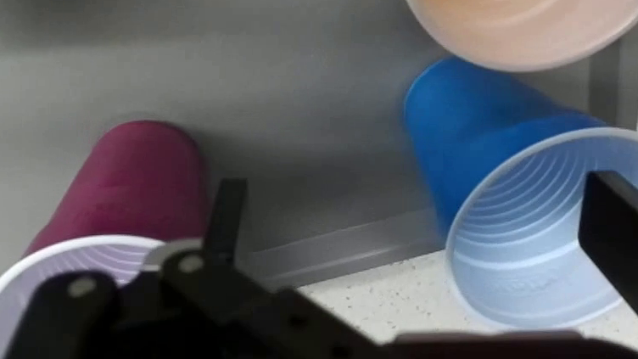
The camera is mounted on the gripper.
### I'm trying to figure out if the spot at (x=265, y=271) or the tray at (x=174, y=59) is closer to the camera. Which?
the tray at (x=174, y=59)

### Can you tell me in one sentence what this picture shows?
A close view past black gripper fingers shows a maroon cup, a blue cup and part of a pale peach one around a grey surface, with a speckled white surface below.

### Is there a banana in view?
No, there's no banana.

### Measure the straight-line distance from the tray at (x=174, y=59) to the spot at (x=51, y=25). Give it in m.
0.058 m

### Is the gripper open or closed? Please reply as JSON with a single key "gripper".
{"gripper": "open"}

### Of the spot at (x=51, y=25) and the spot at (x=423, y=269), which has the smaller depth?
the spot at (x=51, y=25)

